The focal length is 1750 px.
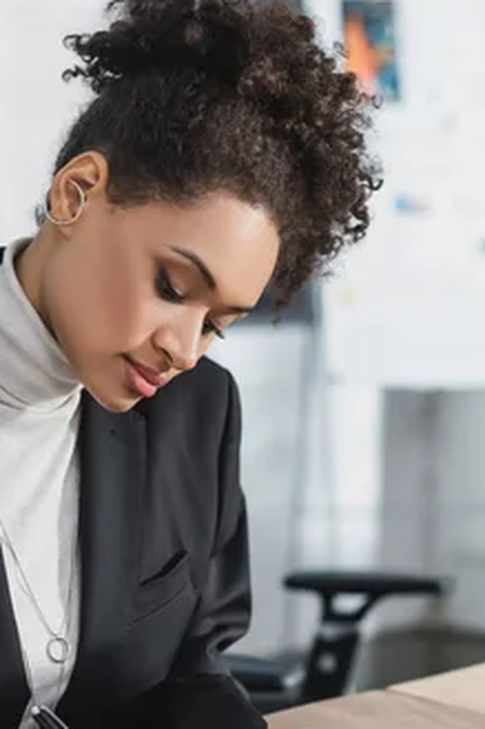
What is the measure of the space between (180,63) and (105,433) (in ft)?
1.23

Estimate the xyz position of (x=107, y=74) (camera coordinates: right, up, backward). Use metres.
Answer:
(-0.12, 0.25, -1.54)

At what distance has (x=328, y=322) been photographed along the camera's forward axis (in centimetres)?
422

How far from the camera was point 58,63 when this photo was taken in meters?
4.40

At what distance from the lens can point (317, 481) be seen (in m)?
4.83

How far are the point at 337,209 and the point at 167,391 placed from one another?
0.32 meters

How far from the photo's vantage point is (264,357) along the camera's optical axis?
15.4 ft

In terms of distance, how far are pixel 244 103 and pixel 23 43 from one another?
2.93 m

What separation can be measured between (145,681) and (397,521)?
3369 mm

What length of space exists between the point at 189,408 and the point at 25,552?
260mm

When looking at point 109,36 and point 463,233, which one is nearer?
point 109,36

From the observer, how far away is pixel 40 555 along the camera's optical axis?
161cm

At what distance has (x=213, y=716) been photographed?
1.54 meters

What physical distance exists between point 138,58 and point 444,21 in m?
2.87

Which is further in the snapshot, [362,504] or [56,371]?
[362,504]

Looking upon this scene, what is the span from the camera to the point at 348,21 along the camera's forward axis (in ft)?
13.9

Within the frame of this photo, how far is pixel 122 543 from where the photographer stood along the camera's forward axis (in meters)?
1.64

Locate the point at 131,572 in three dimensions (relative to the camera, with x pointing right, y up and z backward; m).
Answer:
(-0.10, -0.20, -1.64)

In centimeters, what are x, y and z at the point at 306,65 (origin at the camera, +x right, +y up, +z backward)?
(5, 25, -149)

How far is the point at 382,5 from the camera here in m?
4.24

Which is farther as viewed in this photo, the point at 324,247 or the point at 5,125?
the point at 5,125
